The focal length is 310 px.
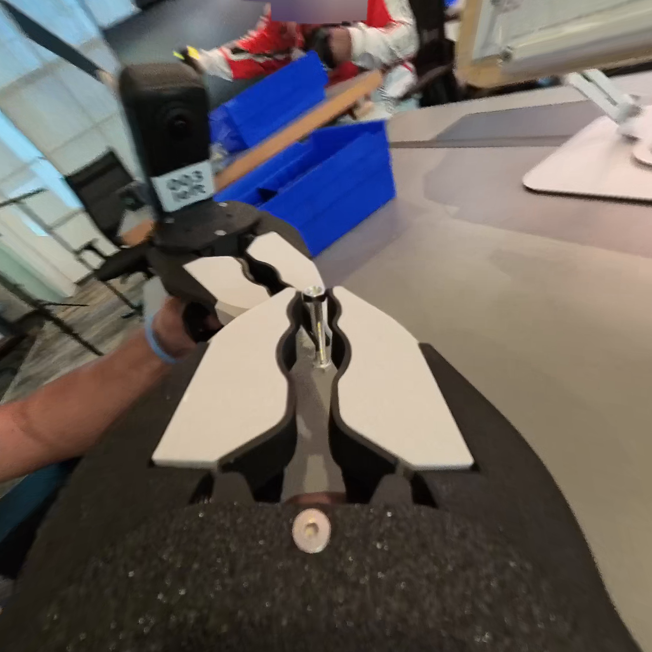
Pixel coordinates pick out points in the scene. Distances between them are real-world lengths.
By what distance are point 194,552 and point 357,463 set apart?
0.04 meters

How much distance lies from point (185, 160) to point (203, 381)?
0.17 m

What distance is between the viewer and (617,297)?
0.22 m

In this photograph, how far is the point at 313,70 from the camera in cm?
75.1

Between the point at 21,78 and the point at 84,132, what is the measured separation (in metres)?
0.67

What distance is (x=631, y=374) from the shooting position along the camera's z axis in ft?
0.61

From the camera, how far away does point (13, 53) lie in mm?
3115

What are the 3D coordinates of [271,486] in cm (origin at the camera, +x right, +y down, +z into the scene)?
(-4.0, 11.4, 22.6)

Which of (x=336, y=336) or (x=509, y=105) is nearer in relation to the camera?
(x=336, y=336)

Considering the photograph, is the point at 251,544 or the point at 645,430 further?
the point at 645,430

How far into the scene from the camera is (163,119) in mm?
163

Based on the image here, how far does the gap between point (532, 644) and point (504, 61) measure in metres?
0.35

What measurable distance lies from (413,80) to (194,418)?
1538 millimetres

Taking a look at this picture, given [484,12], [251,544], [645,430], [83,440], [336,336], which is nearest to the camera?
[251,544]

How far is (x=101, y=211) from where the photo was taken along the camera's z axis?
2094 mm

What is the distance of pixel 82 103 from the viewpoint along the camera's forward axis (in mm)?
3543

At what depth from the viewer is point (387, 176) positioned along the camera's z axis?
1.441ft

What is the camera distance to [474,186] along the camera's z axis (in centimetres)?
39.5

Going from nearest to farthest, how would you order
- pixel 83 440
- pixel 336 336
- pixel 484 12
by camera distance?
1. pixel 336 336
2. pixel 484 12
3. pixel 83 440

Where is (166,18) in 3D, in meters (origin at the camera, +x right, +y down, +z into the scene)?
(-1.520, -2.895, 2.780)

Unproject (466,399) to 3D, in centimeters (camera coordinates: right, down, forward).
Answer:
(3.4, 1.8, 7.9)

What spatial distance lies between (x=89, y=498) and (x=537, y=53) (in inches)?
14.04
